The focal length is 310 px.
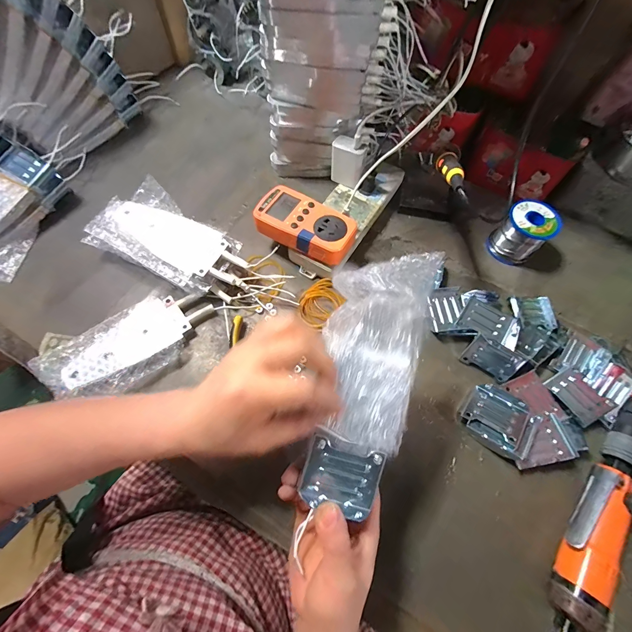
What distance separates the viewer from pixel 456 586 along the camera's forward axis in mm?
290

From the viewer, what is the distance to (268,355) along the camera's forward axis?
0.664 ft

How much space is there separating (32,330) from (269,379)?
0.374 metres

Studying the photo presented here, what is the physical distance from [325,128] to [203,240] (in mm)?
254

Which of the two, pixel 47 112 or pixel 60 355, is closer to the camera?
pixel 60 355

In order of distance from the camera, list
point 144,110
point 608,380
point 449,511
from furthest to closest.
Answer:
point 144,110
point 608,380
point 449,511

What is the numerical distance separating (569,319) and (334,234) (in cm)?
34.3

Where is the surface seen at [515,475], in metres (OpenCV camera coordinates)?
(0.218, 0.174, 0.333)

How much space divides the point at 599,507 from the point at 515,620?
130 millimetres

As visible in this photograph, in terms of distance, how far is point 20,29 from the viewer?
1.224 ft

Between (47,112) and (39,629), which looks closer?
(39,629)

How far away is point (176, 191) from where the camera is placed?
1.574 ft

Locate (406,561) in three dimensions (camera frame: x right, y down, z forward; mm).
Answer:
(88, 240, 298)

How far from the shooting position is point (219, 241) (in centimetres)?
38.3

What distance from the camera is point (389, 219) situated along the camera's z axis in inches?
18.95

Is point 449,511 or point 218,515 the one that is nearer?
point 449,511

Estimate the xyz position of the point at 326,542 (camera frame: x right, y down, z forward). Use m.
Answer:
(0.007, 0.151, 0.203)

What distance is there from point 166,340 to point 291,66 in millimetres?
383

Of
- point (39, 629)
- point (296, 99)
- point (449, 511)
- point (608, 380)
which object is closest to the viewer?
point (39, 629)

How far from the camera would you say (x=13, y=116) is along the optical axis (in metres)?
0.415

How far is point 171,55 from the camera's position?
0.600 m

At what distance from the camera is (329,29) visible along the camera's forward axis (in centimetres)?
37.6

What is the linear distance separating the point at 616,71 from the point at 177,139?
0.649 m
